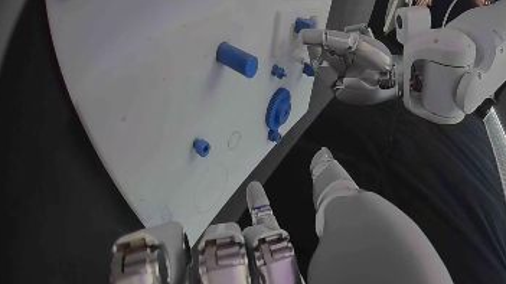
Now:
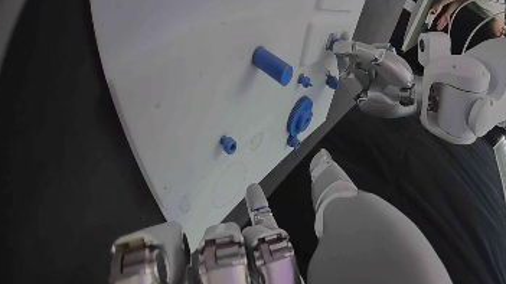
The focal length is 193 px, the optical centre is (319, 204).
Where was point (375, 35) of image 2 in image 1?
[352, 17]
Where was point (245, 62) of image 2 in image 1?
[209, 61]
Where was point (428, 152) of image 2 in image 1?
[418, 131]
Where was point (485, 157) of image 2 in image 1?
[475, 131]
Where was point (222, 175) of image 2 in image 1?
[202, 179]
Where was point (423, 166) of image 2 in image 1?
[413, 146]
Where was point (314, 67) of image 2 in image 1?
[288, 56]
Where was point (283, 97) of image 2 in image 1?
[256, 91]
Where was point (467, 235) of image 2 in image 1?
[463, 210]
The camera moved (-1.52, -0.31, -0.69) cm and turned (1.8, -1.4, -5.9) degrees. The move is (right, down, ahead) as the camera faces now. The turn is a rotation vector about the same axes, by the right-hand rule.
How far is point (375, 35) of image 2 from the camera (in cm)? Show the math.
Same point in image 1: (352, 17)
Lens distortion: too large to triangulate
Estimated depth ≈ 44.5 cm
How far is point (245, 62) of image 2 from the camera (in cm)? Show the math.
Same point in image 1: (209, 61)
Lens distortion: too large to triangulate
Estimated depth ≈ 14.7 cm
